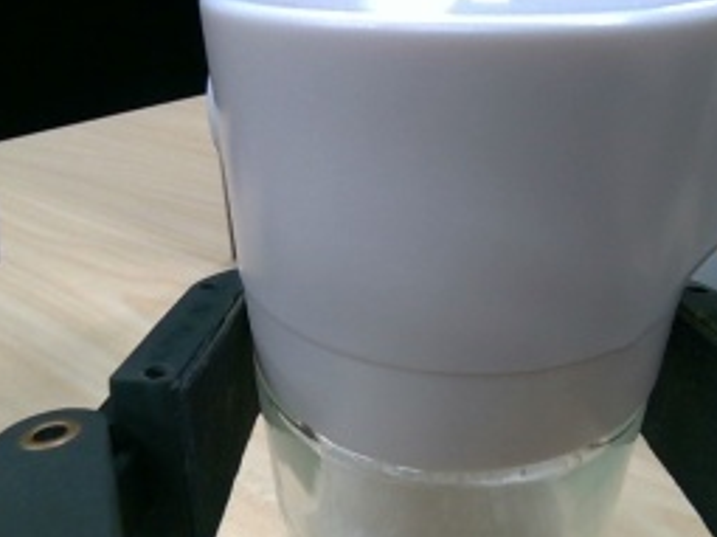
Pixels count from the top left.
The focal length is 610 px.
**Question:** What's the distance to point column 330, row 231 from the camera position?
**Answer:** It's 48 millimetres away.

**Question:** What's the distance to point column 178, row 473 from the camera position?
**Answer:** It's 67 millimetres away.

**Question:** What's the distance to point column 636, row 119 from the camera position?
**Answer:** It's 41 millimetres away.

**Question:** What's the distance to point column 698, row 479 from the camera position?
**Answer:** It's 75 millimetres away.

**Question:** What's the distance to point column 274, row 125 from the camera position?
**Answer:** It's 47 millimetres away.

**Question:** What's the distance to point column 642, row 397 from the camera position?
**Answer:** It's 66 millimetres away.

